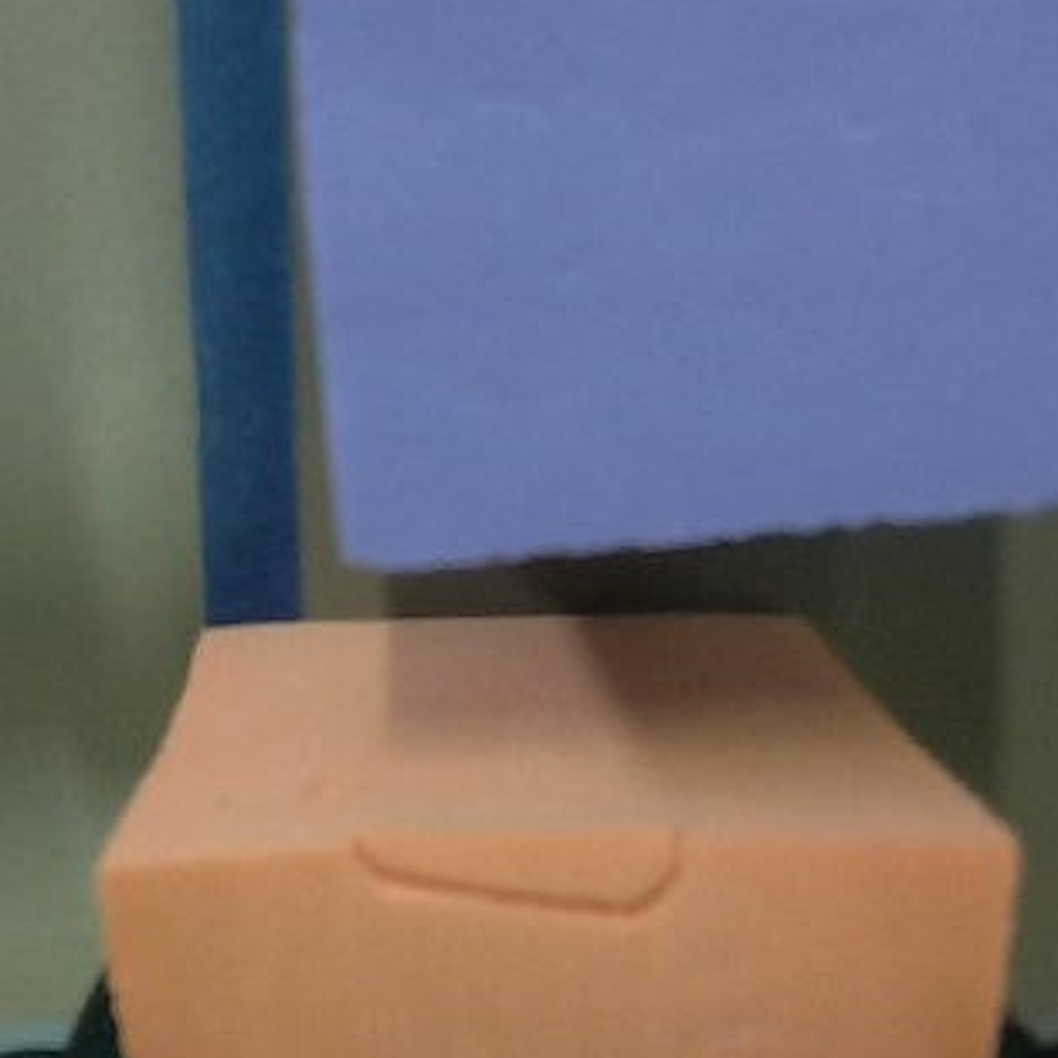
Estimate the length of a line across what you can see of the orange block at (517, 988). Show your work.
Actual size ≈ 5.9 cm
Edge pixels: (116, 988), (1002, 988)
Apparent size = 1002 - 116 = 886 px
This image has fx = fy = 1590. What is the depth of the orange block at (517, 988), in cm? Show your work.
Depth = focal length · actual size / apparent size = 1590 · 5.9 / 886 = 10.6 cm
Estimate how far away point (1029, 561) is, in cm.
16.1
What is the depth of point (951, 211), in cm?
9.2
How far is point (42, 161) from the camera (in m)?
0.155
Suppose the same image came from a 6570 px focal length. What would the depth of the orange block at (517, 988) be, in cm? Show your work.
Depth = focal length · actual size / apparent size = 6570 · 5.9 / 886 = 43.8 cm
